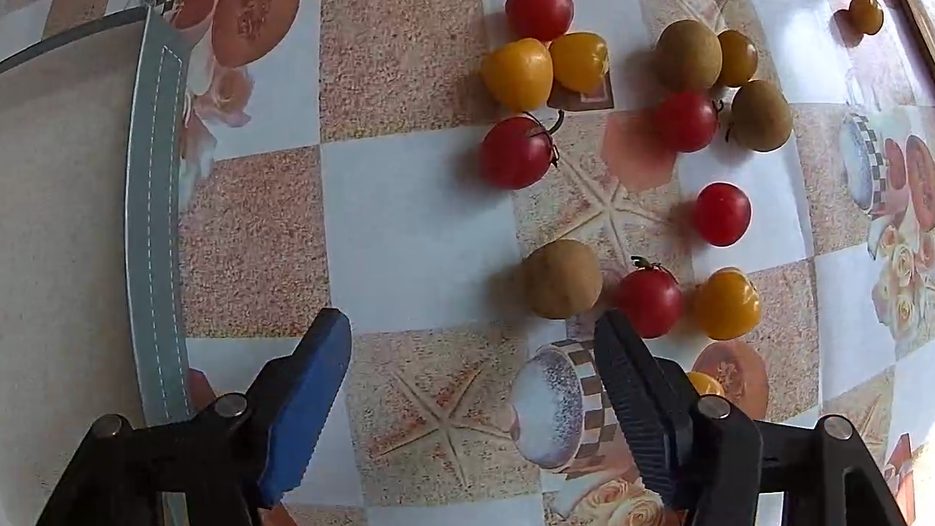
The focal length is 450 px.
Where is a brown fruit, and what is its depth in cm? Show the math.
Location: (561, 279)
Opposite edges: (523, 289), (600, 270)
Size in the image = sqrt((600 - 523)^2 + (289 - 270)^2) = 79 px
True size: about 2.4 cm
Depth = focal length * true size / size in the image = 450 * 2.4 / 79 = 13.7 cm
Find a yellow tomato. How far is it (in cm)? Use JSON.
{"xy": [727, 303], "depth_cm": 12.8}
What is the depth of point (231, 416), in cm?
7.1
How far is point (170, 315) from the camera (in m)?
0.132
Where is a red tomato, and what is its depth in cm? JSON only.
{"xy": [650, 299], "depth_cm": 12.9}
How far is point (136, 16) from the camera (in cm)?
13.0
